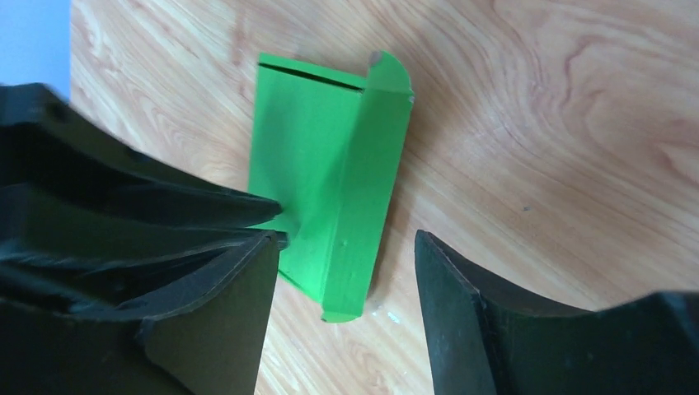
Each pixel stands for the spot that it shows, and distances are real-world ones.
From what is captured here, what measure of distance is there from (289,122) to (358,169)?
5.1 centimetres

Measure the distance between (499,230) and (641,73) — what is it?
0.078 meters

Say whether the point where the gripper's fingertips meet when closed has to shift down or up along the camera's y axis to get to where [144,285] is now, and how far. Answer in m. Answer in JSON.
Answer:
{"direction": "down", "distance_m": 0.023}

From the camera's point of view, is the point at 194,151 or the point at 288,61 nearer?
the point at 288,61

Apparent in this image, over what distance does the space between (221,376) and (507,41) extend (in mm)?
155

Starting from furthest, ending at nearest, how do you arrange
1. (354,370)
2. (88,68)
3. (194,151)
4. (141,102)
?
(88,68) → (141,102) → (194,151) → (354,370)

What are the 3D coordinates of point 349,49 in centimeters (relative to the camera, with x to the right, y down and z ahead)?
(0.2, -7.9, 19.2)

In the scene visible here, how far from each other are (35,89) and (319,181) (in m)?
0.116

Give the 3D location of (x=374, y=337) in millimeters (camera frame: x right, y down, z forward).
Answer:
(18, 89, 221)

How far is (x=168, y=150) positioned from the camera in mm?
340

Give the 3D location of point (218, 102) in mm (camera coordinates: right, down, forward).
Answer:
(-100, -73, 275)

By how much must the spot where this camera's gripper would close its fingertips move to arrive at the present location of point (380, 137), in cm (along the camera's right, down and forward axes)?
(2.2, -4.5, 1.5)

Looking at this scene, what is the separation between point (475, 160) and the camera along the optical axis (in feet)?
0.529

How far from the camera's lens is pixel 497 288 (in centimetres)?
8.2

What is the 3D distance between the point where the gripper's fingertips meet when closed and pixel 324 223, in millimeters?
36

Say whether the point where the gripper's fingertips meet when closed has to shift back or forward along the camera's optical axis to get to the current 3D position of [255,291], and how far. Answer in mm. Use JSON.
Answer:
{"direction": "back", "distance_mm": 37}

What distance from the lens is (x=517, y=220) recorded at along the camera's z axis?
15.5cm

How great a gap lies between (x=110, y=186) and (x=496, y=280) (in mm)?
146

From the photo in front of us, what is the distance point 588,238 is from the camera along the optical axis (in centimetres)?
13.9

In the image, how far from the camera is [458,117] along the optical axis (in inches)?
6.39

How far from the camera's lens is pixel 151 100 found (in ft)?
1.125

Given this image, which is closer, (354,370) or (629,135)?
(629,135)

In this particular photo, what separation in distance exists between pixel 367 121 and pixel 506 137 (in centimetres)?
6.1

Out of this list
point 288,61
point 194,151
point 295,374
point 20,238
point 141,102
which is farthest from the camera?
point 141,102

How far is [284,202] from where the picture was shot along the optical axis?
0.204 m

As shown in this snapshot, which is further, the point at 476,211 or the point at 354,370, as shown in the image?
the point at 354,370

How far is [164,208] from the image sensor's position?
163 mm
